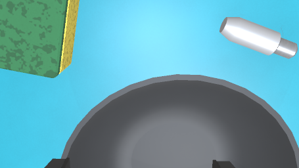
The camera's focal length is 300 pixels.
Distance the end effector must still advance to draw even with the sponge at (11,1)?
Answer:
approx. 3.4 cm
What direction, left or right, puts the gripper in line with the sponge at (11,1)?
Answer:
left
